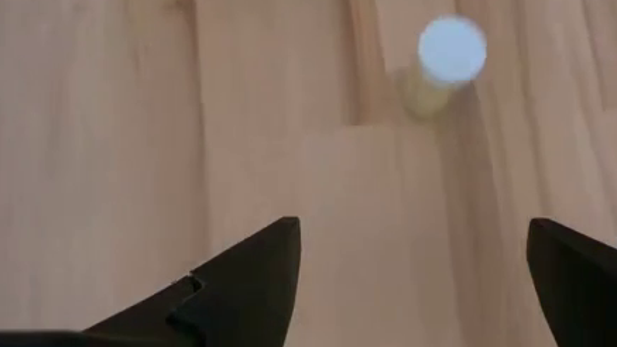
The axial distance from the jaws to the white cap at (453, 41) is 8.3 cm.
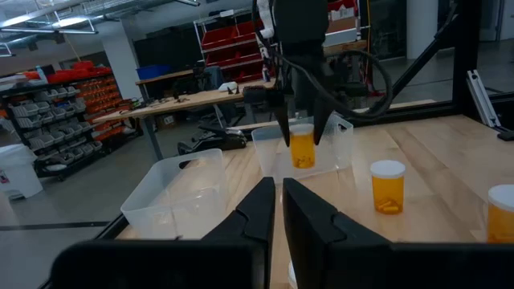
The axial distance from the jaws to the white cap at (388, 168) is 23.4 cm.
